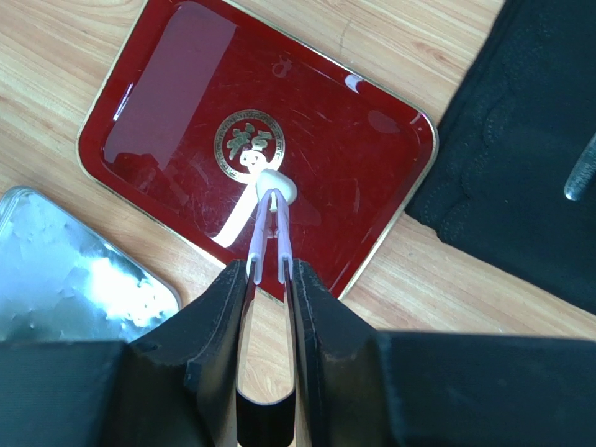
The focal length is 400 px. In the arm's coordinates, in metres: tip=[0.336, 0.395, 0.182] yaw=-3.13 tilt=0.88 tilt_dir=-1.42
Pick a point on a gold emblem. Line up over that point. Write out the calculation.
Gold emblem: at (248, 138)
Spot straight below the gripper: (302, 240)
Gap right in the picture ≈ -0.040 m
Gap up in the picture ≈ 0.078 m
Picture right, in the arm's axes = (cos(yaw), sin(yaw)) = (cos(-3.13), sin(-3.13)) = (-1.000, -0.012)
Picture up, in the arm's axes = (-sin(yaw), cos(yaw)) = (0.012, -1.000)
Move = gap right · picture right + gap up · picture up = -0.040 · (-1.000, -0.012) + 0.078 · (0.012, -1.000) = (0.041, -0.078) m
New position = tip + move = (0.336, 0.395) + (0.041, -0.078) = (0.377, 0.317) m
Distance to move = √(0.041² + (-0.078)²) = 0.088 m
Lined up before the move (within 0.02 m)? 0.088 ≥ 0.02, so no
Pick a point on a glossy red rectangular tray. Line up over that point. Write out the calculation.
Glossy red rectangular tray: at (223, 101)
Spot straight below the gripper: (302, 240)
Gap right in the picture ≈ -0.060 m
Gap up in the picture ≈ 0.108 m
Picture right, in the arm's axes = (cos(yaw), sin(yaw)) = (cos(-3.13), sin(-3.13)) = (-1.000, -0.012)
Picture up, in the arm's axes = (-sin(yaw), cos(yaw)) = (0.012, -1.000)
Move = gap right · picture right + gap up · picture up = -0.060 · (-1.000, -0.012) + 0.108 · (0.012, -1.000) = (0.061, -0.107) m
New position = tip + move = (0.336, 0.395) + (0.061, -0.107) = (0.397, 0.288) m
Distance to move = √(0.061² + (-0.107)²) = 0.123 m
Lined up before the move (within 0.02 m)? 0.123 ≥ 0.02, so no
